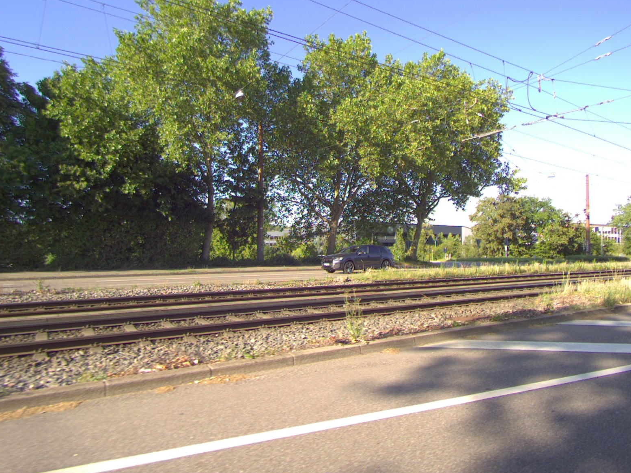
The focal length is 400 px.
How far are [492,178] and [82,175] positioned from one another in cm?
3448

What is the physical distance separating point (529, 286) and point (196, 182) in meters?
21.4

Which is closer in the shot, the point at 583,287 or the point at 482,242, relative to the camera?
the point at 583,287

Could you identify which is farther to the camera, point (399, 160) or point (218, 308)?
point (399, 160)

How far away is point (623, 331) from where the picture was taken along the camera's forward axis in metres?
7.08

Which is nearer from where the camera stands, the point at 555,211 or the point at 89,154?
the point at 89,154

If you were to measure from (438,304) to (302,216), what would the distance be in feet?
105

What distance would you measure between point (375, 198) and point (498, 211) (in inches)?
1937

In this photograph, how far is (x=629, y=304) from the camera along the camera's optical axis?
9.99 meters

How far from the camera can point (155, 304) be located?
27.0 feet

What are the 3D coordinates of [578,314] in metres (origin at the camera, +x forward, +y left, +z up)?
(8.44, -5.33, -1.53)

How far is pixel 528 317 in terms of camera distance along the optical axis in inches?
297

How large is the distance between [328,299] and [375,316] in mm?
2510

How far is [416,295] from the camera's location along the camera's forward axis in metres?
11.7

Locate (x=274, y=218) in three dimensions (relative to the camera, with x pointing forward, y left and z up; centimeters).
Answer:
(4087, 420, 175)

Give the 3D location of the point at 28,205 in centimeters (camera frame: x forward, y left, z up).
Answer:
(2158, 1616, 171)

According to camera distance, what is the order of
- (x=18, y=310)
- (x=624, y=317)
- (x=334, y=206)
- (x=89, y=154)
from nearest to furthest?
(x=18, y=310) < (x=624, y=317) < (x=89, y=154) < (x=334, y=206)

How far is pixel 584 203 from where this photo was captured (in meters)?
59.1

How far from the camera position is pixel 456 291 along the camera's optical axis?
12730mm

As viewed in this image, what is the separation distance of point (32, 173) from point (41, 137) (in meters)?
2.50

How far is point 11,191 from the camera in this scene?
21805 millimetres

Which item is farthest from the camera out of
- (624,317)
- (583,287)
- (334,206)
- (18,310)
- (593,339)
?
(334,206)

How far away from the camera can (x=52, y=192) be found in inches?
860
